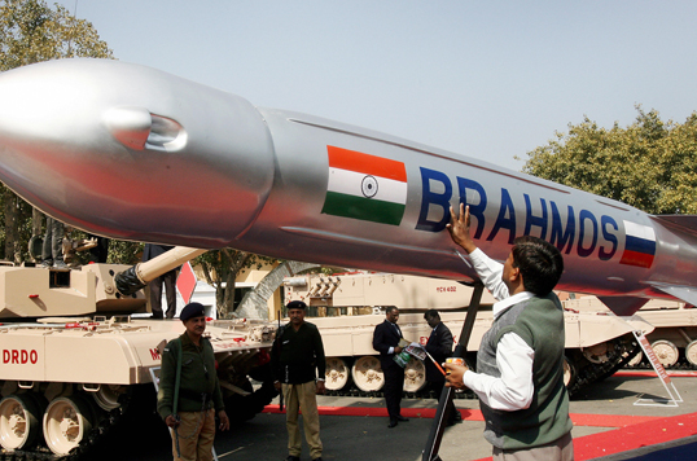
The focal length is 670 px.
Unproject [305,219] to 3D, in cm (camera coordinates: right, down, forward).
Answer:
(-22, -6, 342)

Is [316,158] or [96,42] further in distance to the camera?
[96,42]

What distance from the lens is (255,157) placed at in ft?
10.2

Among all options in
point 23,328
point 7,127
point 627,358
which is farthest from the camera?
point 627,358

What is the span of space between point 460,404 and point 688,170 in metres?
18.2

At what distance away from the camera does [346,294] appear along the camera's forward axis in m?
14.3

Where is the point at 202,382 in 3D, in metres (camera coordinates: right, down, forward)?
(-1.10, 1.15, 5.05)

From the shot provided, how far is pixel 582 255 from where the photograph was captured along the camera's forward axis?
503 cm

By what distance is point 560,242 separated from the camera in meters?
4.81

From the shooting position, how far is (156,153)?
110 inches

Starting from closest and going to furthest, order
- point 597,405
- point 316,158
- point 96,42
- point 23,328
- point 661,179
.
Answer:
point 316,158
point 23,328
point 597,405
point 96,42
point 661,179

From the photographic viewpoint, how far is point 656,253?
562cm

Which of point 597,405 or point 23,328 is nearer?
point 23,328

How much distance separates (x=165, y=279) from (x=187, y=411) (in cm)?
555

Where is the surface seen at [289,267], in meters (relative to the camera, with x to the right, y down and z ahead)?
(-1.69, 1.06, 19.20)

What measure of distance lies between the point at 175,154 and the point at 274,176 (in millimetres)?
533

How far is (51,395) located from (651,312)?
464 inches

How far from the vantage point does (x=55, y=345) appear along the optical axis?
718 cm

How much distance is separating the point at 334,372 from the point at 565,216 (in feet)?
28.4

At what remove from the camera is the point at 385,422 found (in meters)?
9.39

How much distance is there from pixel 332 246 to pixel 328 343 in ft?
29.3

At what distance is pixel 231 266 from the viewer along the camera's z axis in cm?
2332
